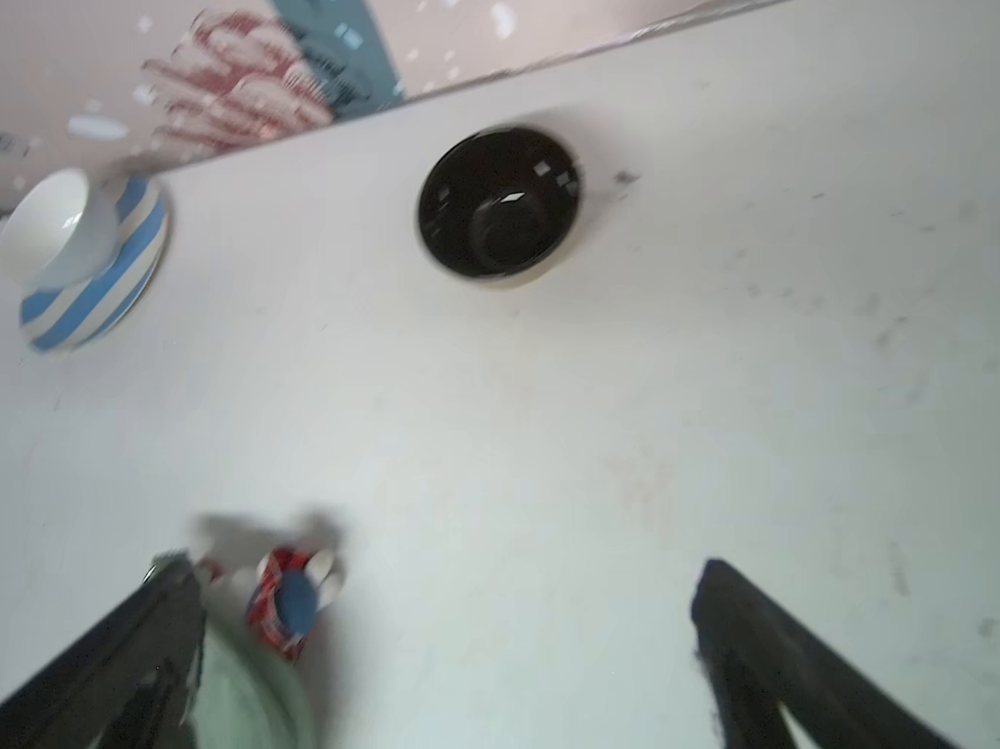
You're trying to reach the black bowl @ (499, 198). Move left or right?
Right
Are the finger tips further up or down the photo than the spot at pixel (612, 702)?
Up
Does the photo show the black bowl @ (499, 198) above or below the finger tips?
Above
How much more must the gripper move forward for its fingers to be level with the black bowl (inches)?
11.6 inches
